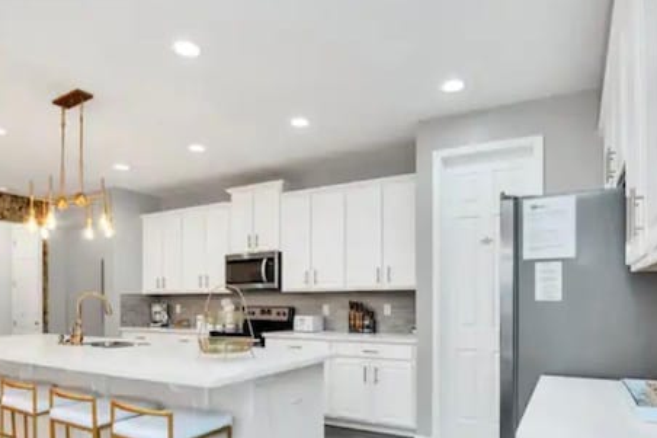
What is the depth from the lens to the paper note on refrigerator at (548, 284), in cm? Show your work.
Opposite edges: (548, 261), (548, 301)
Physical span across the view: about 18.0 cm
Span in pixels = 301 - 261 = 40 px
Focal length: about 470 px
Distance from the camera = focal length * physical span / span in pixels = 470 * 18.0 / 40 = 211.5 cm
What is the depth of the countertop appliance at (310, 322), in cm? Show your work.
Opposite edges: (293, 323), (323, 324)
Physical span across the view: about 30.9 cm
Span in pixels = sqrt((323 - 293)^2 + (324 - 323)^2) = 30 px
Distance from the camera = focal length * physical span / span in pixels = 470 * 30.9 / 30 = 484.1 cm
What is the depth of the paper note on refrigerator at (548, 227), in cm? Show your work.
Opposite edges: (550, 196), (550, 260)
Physical span across the view: about 28.5 cm
Span in pixels = 260 - 196 = 64 px
Distance from the camera = focal length * physical span / span in pixels = 470 * 28.5 / 64 = 209.3 cm
